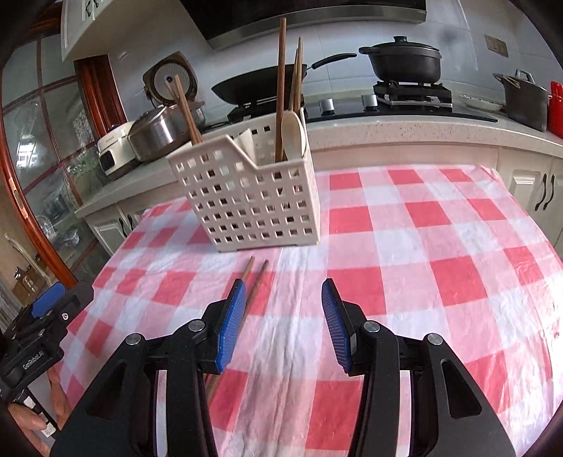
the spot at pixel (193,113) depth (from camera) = 727 mm
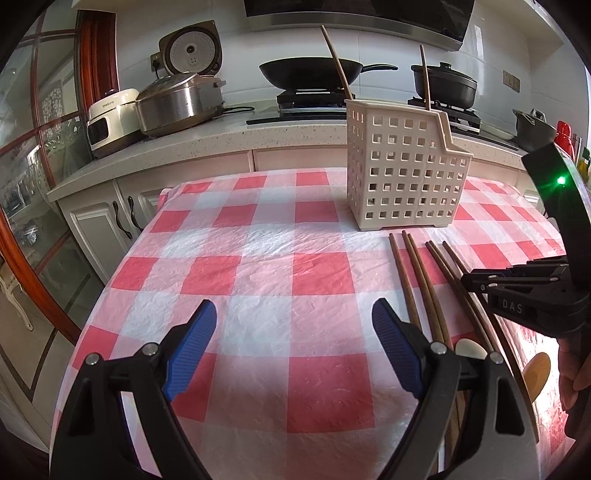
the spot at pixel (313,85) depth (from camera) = 515 mm
